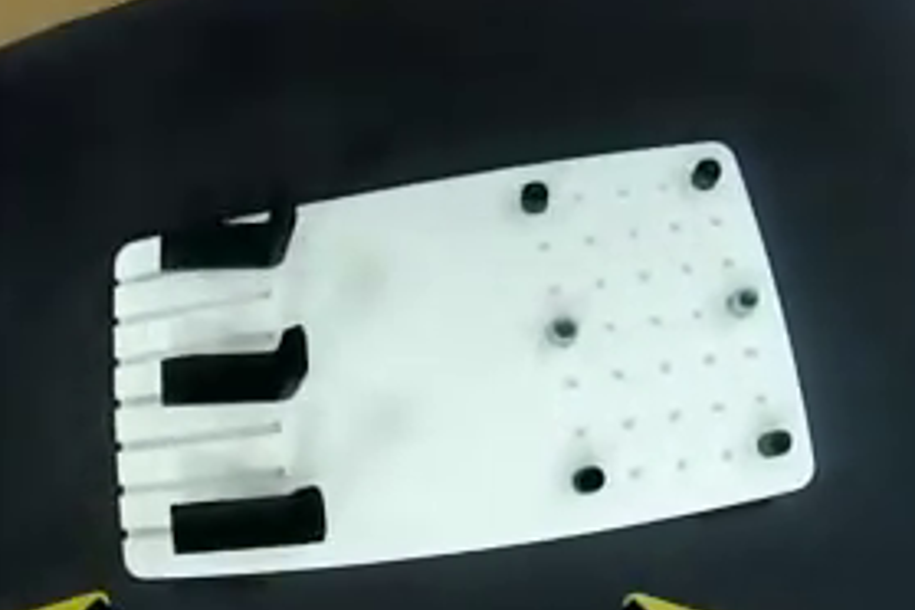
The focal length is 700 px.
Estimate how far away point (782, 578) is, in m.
0.24
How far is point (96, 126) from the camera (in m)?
0.35
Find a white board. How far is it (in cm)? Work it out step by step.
Pixel: (444, 421)
Edge pixels: (420, 186), (477, 549)
Size in pixels = sqrt((477 - 420)^2 + (549 - 186)^2) = 367 px
Real size: about 15.8 cm
Depth = focal length * real size / size in pixels = 700 * 15.8 / 367 = 30.1 cm
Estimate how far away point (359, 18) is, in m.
0.34
